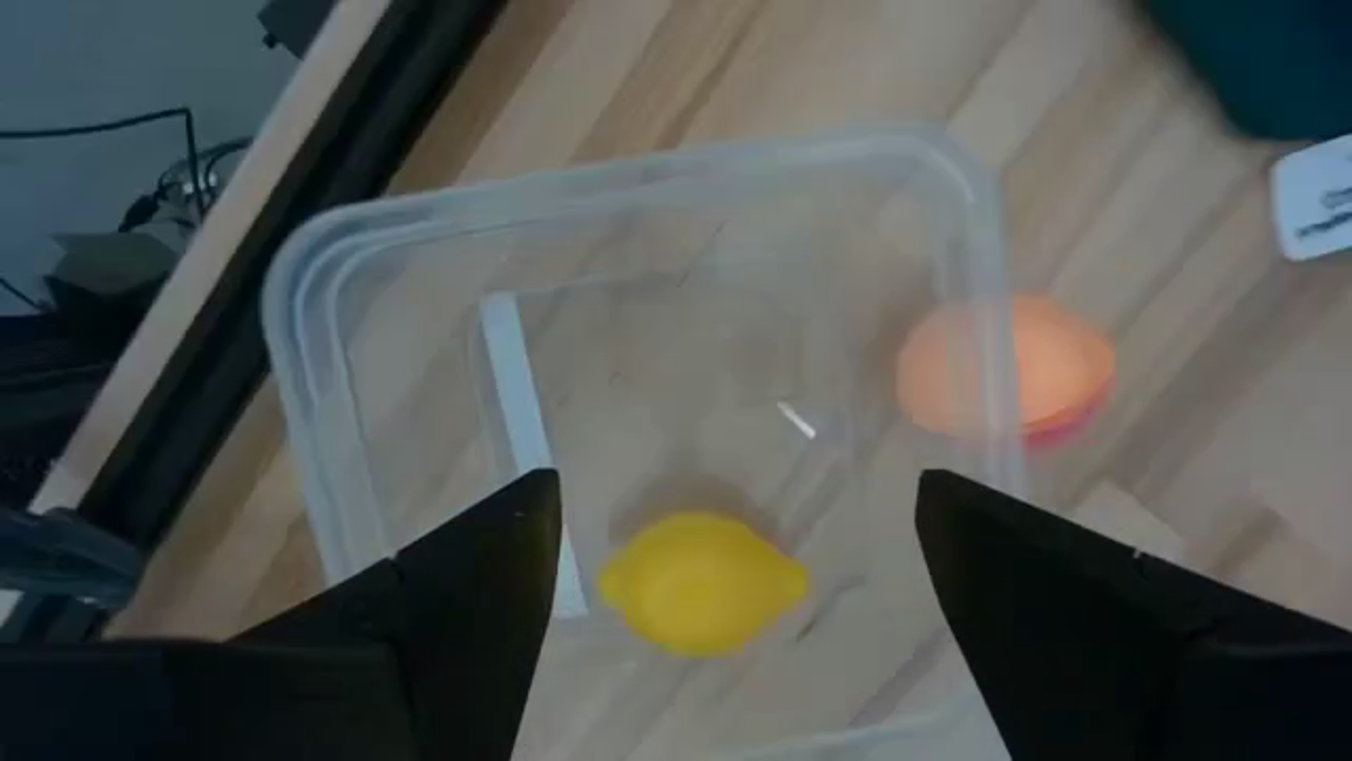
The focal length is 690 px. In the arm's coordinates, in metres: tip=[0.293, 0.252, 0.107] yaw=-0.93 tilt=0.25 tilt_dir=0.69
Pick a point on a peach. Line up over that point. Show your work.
Peach: pixel (1063, 360)
Going straight down, the gripper lands at: (717, 409)
Offset right in the image ~ 0.094 m
Offset up in the image ~ 0.019 m
Image right, in the arm's axes = (cos(yaw), sin(yaw)) = (cos(-0.93), sin(-0.93)) = (0.598, -0.802)
Image up, in the arm's axes = (-sin(yaw), cos(yaw)) = (0.802, 0.598)
Move = offset right * image right + offset up * image up = 0.094 * (0.598, -0.802) + 0.019 * (0.802, 0.598) = (0.071, -0.064) m
Target = tip + move = (0.293, 0.252) + (0.071, -0.064) = (0.364, 0.188) m
Length of the move = sqrt(0.071**2 + (-0.064)**2) = 0.096 m
Lined up already (within 0.02 m)? 0.096 >= 0.02, so no
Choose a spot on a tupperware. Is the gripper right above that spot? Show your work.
Tupperware: pixel (381, 275)
Going straight down, the gripper lands at: (717, 409)
Offset right in the image ~ -0.108 m
Offset up in the image ~ 0.044 m
Image right, in the arm's axes = (cos(yaw), sin(yaw)) = (cos(-0.93), sin(-0.93)) = (0.598, -0.802)
Image up, in the arm's axes = (-sin(yaw), cos(yaw)) = (0.802, 0.598)
Move = offset right * image right + offset up * image up = -0.108 * (0.598, -0.802) + 0.044 * (0.802, 0.598) = (-0.029, 0.113) m
Target = tip + move = (0.293, 0.252) + (-0.029, 0.113) = (0.264, 0.365) m
Length of the move = sqrt((-0.029)**2 + 0.113**2) = 0.117 m
Lined up (within 0.02 m)? 0.117 >= 0.02, so no
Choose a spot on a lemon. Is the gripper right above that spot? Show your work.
Lemon: pixel (702, 586)
Going straight down, the gripper lands at: (717, 409)
Offset right in the image ~ -0.006 m
Offset up in the image ~ -0.048 m
Image right, in the arm's axes = (cos(yaw), sin(yaw)) = (cos(-0.93), sin(-0.93)) = (0.598, -0.802)
Image up, in the arm's axes = (-sin(yaw), cos(yaw)) = (0.802, 0.598)
Move = offset right * image right + offset up * image up = -0.006 * (0.598, -0.802) + (-0.048) * (0.802, 0.598) = (-0.042, -0.024) m
Target = tip + move = (0.293, 0.252) + (-0.042, -0.024) = (0.251, 0.228) m
Length of the move = sqrt((-0.042)**2 + (-0.024)**2) = 0.048 m
Lined up (within 0.02 m)? 0.048 >= 0.02, so no
